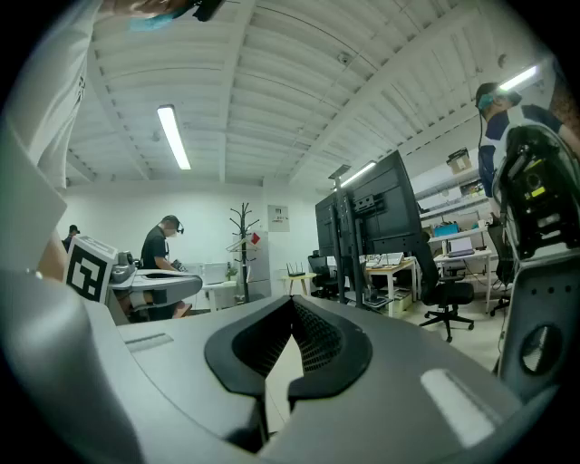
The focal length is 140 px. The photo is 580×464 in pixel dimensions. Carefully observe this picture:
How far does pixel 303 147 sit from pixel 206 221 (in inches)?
90.94

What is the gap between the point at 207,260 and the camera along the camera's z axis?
2.303m

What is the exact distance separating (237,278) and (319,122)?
2.693m

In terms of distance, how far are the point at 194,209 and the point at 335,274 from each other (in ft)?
10.812

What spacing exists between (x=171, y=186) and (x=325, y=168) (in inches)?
133.14

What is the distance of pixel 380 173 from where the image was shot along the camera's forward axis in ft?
2.876

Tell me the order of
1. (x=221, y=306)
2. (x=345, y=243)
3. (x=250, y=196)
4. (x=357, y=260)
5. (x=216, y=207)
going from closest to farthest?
(x=357, y=260) → (x=345, y=243) → (x=221, y=306) → (x=216, y=207) → (x=250, y=196)

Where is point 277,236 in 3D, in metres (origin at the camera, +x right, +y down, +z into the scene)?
(-0.280, 0.140, 2.784)

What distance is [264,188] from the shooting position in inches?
114.14

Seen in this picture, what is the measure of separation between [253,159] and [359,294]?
2715 millimetres

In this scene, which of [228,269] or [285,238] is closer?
[228,269]

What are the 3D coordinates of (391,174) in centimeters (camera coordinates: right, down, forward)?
(69.5, -38.3, 79.0)

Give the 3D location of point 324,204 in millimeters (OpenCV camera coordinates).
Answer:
(398, -297, 1579)

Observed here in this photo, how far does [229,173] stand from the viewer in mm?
2765

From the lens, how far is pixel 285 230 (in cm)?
287.5

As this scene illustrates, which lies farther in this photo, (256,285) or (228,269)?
(256,285)

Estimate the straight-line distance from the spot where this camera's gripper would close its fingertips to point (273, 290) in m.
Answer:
2.665

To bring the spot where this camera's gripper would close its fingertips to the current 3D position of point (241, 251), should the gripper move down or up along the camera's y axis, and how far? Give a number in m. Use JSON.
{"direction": "down", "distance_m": 0.205}

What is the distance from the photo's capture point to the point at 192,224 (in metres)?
2.306

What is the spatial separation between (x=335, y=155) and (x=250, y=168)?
1.783 meters

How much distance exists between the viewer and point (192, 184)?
2.441 meters

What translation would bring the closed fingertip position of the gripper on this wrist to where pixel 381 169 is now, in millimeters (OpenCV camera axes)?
(679, -498, 762)

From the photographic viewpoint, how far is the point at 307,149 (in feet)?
7.521

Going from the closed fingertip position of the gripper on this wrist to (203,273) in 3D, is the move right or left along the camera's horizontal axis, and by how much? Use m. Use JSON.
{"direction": "left", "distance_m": 1.011}

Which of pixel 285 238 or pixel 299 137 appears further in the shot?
pixel 285 238

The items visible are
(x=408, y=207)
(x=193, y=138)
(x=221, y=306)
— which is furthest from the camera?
(x=221, y=306)

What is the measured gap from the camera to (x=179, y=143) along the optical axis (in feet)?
4.270
